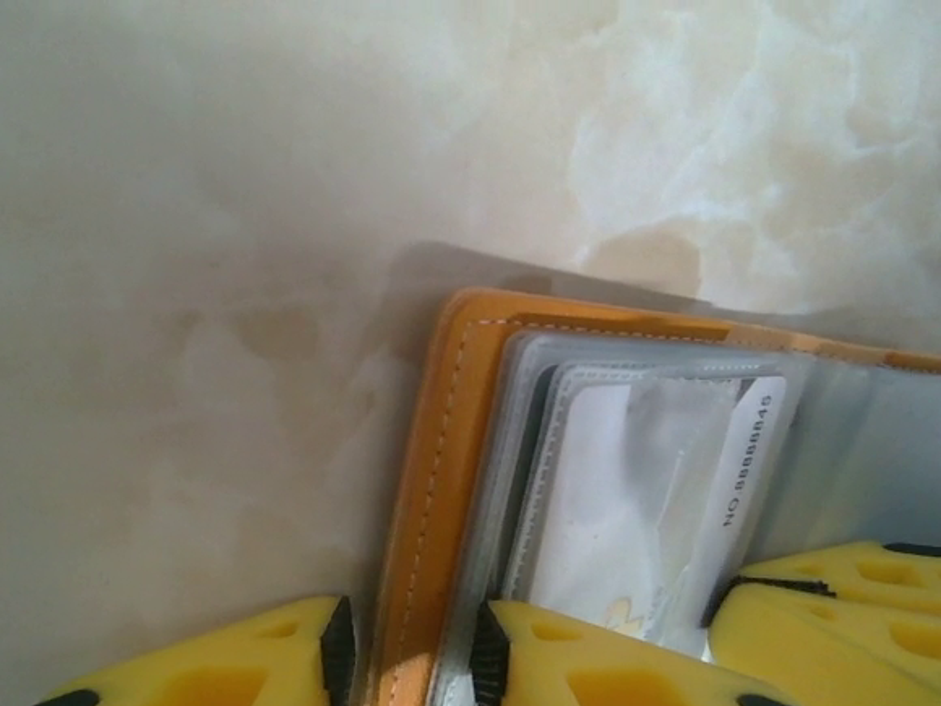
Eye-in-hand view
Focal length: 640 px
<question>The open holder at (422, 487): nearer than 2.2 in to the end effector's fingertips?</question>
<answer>Yes.</answer>
